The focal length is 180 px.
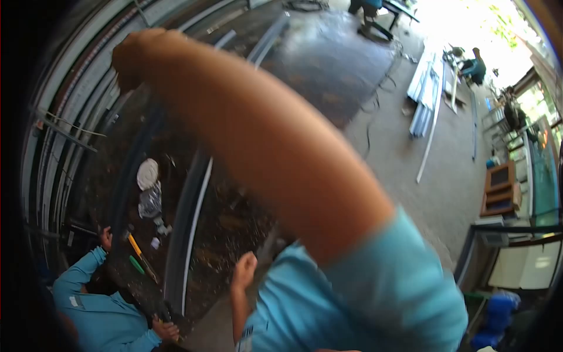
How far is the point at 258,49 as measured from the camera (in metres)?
0.75

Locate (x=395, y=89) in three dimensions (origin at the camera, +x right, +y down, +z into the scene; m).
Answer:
(1.133, -0.972, 1.714)

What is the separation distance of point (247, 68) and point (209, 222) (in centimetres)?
59.6

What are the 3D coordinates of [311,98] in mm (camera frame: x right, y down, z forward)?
(60, -326, 740)

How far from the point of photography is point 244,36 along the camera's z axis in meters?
0.87

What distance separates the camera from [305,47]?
0.87 meters

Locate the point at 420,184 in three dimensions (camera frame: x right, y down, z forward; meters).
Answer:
(1.163, 0.112, 1.439)

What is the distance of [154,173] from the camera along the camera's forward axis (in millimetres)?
594

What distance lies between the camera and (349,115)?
0.73 m

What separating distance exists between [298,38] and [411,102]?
1481mm

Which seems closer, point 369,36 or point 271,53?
point 271,53

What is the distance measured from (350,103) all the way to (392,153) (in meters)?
1.01

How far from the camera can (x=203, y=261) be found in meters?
0.53

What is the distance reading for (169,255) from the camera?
480mm

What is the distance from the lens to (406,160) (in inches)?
58.58

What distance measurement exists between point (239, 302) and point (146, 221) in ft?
1.70

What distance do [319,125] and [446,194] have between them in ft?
7.00

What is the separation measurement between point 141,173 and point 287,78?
0.81 m

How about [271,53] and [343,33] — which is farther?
[343,33]

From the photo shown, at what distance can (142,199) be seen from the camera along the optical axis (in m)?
0.54
